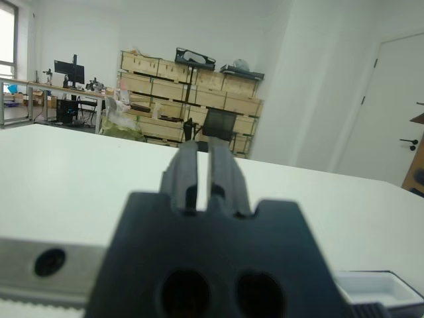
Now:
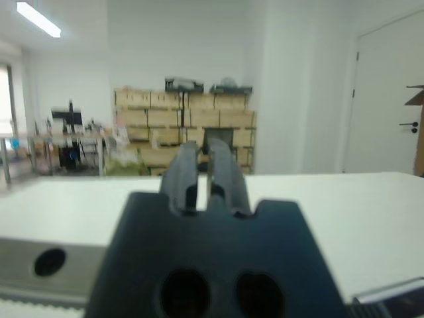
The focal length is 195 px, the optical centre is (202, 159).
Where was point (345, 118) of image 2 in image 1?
[349, 123]
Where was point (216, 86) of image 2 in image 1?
[227, 67]
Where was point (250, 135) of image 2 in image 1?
[252, 123]
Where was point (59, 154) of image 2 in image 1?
[57, 106]
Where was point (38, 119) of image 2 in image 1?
[39, 67]
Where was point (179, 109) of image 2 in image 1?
[186, 83]
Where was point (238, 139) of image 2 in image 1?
[240, 125]
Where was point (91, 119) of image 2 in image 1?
[94, 77]
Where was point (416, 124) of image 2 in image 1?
[416, 142]
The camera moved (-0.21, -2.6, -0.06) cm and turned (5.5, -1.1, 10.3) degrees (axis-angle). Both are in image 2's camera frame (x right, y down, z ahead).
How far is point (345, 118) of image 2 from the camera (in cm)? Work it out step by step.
In image 1: (349, 123)
Lens distortion: small
Corrected for the turn = (349, 123) rotated by (-5.5, 1.1, -10.3) degrees = (345, 116)
Parallax in y = 116 - 118 = -2 px, too small to triangulate
Depth ≈ 270.3 cm
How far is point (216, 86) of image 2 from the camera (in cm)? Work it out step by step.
In image 1: (227, 67)
Lens distortion: small
Corrected for the turn = (227, 67) rotated by (-5.5, 1.1, -10.3) degrees = (215, 86)
Parallax in x = 215 - 216 = -1 px, too small to triangulate
Depth ≈ 316.5 cm
